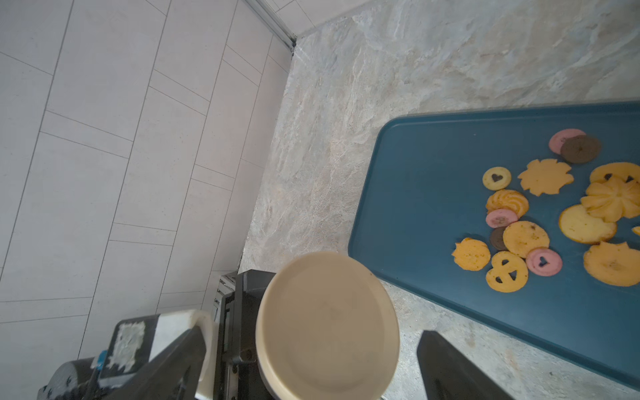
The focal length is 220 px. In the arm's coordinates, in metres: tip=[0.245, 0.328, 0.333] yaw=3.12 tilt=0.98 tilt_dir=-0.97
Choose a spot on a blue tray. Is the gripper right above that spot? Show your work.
Blue tray: pixel (423, 200)
Going straight down, the gripper lands at: (454, 299)
Error right in the picture ~ -0.021 m
Error up in the picture ~ 0.144 m
Picture right, in the arm's axes = (cos(yaw), sin(yaw)) = (cos(3.12), sin(3.12)) = (-1.000, 0.022)
Picture up, in the arm's axes = (-sin(yaw), cos(yaw)) = (-0.022, -1.000)
Move = error right * picture right + error up * picture up = -0.021 * (-1.000, 0.022) + 0.144 * (-0.022, -1.000) = (0.018, -0.144) m
New position = tip + move = (0.245, 0.328) + (0.018, -0.144) = (0.263, 0.184) m
Distance to move = sqrt(0.018**2 + (-0.144)**2) = 0.145 m
Lined up (within 0.02 m)? 0.145 >= 0.02, so no
